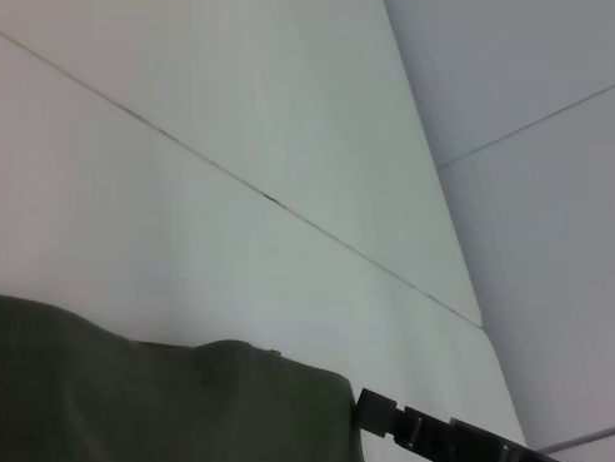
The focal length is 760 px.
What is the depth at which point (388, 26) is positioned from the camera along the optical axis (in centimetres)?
106.3

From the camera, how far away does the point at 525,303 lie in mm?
906

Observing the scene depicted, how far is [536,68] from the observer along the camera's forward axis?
968 millimetres

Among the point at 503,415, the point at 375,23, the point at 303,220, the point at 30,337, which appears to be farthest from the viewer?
the point at 375,23

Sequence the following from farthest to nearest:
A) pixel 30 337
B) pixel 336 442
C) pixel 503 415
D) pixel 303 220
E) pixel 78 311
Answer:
1. pixel 503 415
2. pixel 303 220
3. pixel 336 442
4. pixel 78 311
5. pixel 30 337

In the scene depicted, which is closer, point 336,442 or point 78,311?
point 78,311

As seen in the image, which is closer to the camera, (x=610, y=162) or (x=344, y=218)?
(x=344, y=218)

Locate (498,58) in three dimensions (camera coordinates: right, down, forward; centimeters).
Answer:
(24.8, -22.5, 99.8)

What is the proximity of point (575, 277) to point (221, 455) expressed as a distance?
2.142 feet

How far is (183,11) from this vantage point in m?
0.512

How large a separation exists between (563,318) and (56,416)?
0.730 metres

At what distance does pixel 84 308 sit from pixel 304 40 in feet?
1.518

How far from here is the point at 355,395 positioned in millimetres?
511

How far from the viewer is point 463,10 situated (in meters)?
1.036

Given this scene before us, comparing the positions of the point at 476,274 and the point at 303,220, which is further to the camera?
the point at 476,274

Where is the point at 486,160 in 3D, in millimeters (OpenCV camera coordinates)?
(229, -90, 976)

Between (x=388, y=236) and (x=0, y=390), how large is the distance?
19.74 inches

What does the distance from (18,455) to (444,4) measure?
93.7 centimetres

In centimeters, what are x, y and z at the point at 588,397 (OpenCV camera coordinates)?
(30.7, 18.2, 84.5)

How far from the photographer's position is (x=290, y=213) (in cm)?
53.7

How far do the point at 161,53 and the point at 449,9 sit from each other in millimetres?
678

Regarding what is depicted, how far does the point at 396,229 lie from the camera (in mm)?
746

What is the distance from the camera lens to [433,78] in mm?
1043
